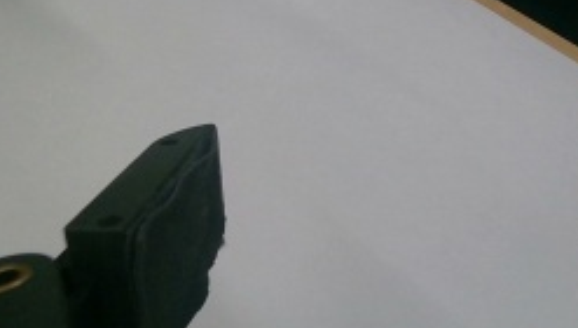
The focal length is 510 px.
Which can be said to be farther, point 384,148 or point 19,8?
point 19,8

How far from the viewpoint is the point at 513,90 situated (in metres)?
0.336

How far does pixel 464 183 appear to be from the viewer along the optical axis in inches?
9.85

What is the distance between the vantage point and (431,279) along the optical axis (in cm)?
20.2

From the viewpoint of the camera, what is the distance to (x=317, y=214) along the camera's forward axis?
21.6cm

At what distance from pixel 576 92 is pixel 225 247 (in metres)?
0.302

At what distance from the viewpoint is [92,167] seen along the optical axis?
211mm

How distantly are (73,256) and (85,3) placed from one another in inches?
10.34

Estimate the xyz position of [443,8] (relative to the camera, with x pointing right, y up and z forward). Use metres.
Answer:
(0.133, 0.134, 0.416)

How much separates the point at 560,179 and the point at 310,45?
6.66 inches

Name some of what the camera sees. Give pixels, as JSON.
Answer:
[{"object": "wooden edge strip", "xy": [576, 52]}]

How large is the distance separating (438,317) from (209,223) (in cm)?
13.0

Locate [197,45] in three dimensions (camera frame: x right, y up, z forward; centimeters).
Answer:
(-5.0, 6.6, 28.9)

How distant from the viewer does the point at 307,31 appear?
0.330 meters

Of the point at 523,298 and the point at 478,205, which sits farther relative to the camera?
the point at 478,205

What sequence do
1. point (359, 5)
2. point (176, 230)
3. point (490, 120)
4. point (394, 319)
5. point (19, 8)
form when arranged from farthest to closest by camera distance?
point (359, 5) → point (490, 120) → point (19, 8) → point (394, 319) → point (176, 230)

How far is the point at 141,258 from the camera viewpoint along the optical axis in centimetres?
6.9

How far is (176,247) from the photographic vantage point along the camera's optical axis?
0.079m
